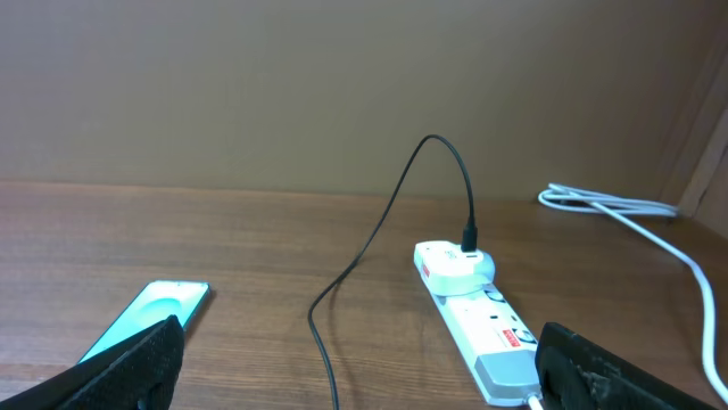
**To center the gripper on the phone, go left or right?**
left

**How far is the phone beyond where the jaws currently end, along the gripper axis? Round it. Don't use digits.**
twenty-three centimetres

